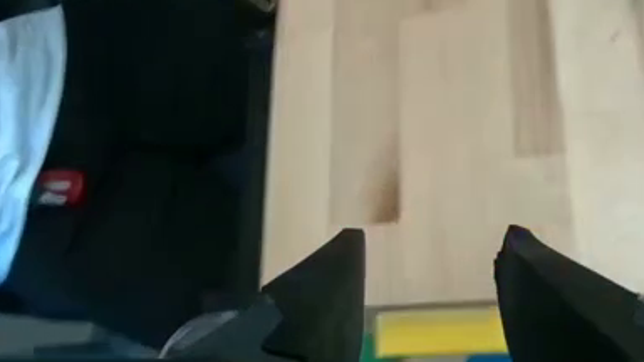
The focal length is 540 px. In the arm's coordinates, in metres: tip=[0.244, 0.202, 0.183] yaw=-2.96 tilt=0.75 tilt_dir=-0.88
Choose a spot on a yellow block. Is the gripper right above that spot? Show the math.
Yellow block: at (455, 332)
Where the gripper would land: (563, 286)
Error right in the picture ≈ -0.043 m
Error up in the picture ≈ -0.022 m
Picture right, in the arm's axes = (cos(yaw), sin(yaw)) = (cos(-2.96), sin(-2.96)) = (-0.984, -0.181)
Picture up, in the arm's axes = (-sin(yaw), cos(yaw)) = (0.181, -0.984)
Move = error right × picture right + error up × picture up = -0.043 × (-0.984, -0.181) + (-0.022) × (0.181, -0.984) = (0.038, 0.029) m
Target = tip + move = (0.244, 0.202) + (0.038, 0.029) = (0.282, 0.231) m
Distance to move = √(0.038² + 0.029²) = 0.048 m
Lined up (within 0.02 m)? 0.048 ≥ 0.02, so no
